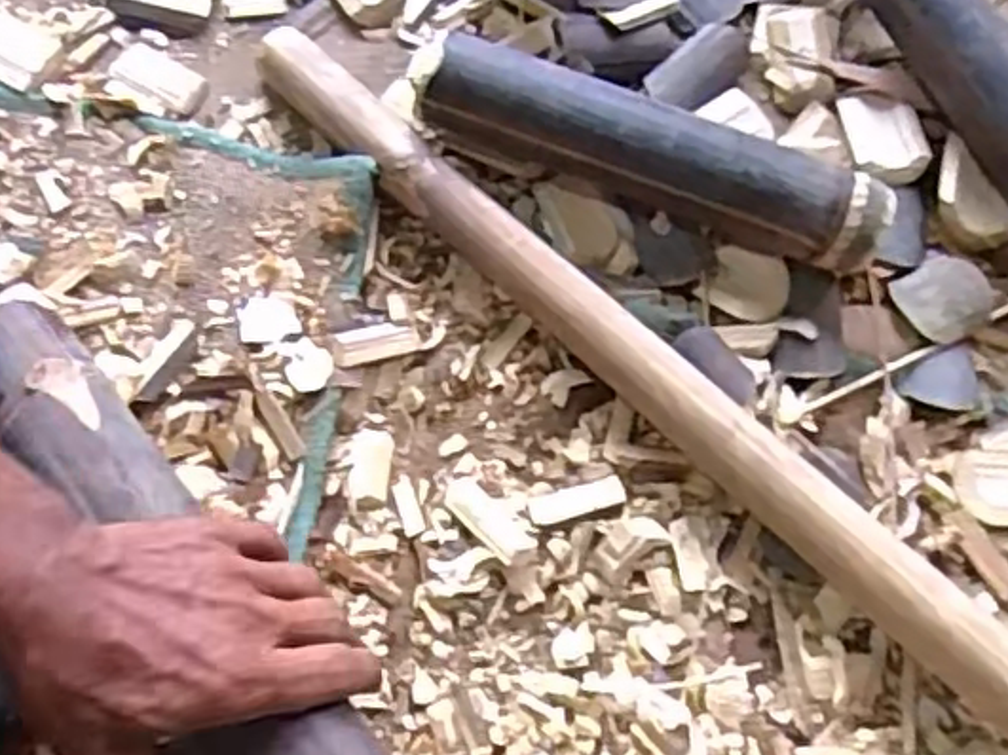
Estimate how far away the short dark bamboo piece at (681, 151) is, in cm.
60.8
